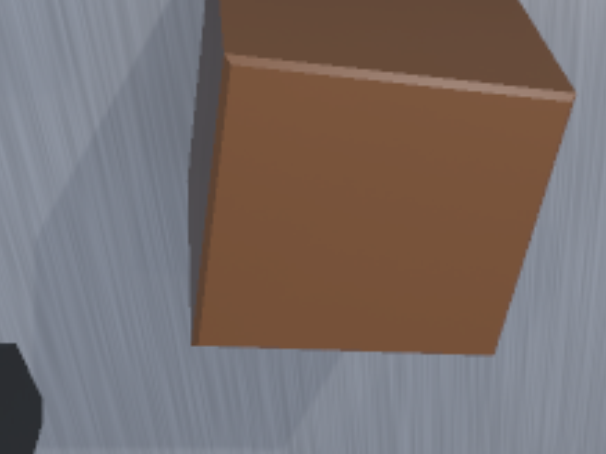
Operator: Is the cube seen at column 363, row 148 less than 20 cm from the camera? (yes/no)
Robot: Yes
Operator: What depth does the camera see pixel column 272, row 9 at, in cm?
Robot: Roughly 12.3 cm.
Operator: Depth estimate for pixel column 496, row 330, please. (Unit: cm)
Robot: Approximately 13.5 cm.
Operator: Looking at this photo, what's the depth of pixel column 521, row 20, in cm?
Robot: It's about 13.3 cm away.
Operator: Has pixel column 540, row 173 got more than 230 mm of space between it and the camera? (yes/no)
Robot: No
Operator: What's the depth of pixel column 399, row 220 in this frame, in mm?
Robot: 124 mm or so.
